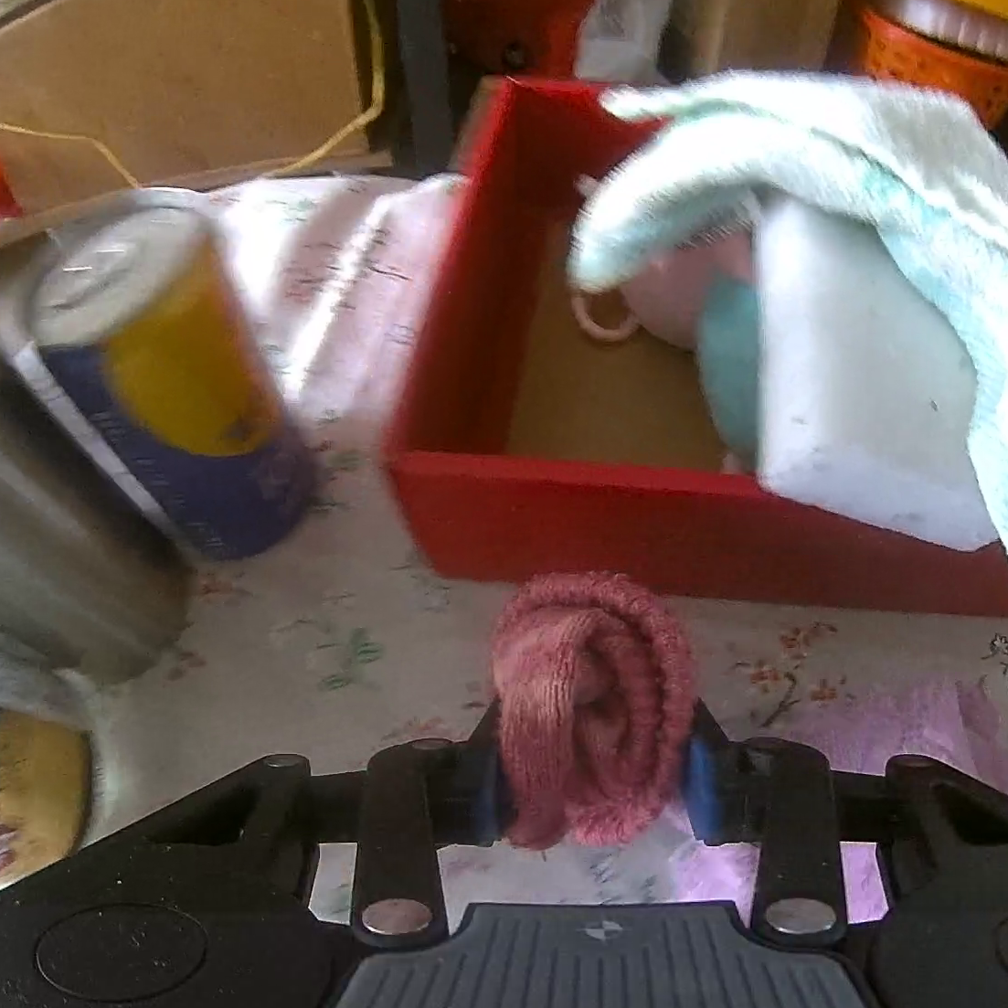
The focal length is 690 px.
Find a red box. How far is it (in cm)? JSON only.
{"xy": [696, 526], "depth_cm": 16.6}
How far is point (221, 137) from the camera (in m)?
0.447
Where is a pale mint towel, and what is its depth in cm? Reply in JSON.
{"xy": [925, 243], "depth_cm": 12.1}
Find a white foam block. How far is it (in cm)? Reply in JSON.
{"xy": [861, 398], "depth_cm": 12.7}
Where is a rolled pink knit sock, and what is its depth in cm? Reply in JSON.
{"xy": [591, 718], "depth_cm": 12.7}
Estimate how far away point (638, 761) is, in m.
0.124
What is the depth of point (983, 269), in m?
0.115
